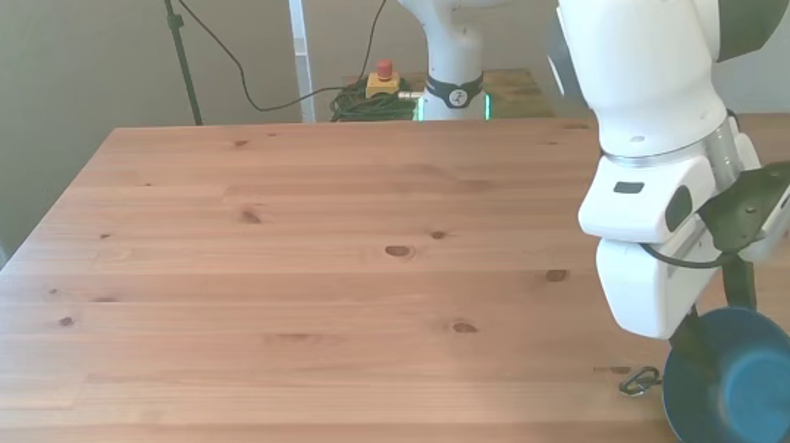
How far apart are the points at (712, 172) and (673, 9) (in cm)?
11.8
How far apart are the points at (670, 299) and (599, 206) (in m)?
0.083
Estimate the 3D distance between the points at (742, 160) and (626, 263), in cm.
16.4
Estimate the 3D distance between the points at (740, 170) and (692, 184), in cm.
12.0
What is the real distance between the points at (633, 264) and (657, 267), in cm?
1.5
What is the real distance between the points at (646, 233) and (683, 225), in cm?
3.9
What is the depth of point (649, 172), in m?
0.407
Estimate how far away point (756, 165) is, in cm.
48.8
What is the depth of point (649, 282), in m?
0.393
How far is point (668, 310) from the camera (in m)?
0.412
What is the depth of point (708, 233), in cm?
44.3
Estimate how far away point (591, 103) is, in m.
0.423
